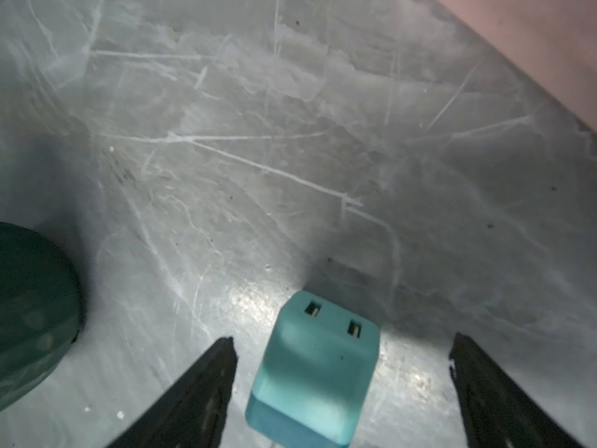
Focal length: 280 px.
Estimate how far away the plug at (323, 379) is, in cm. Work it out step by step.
Real size: about 3.7 cm
Endpoints: (263, 357), (366, 395)
Apparent size = sqrt((366 - 263)^2 + (395 - 357)^2) = 110 px
Distance from the camera = focal length * real size / apparent size = 280 * 3.7 / 110 = 9.4 cm
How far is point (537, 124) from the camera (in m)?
0.105
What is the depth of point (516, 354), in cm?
10.9
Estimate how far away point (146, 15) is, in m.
0.135
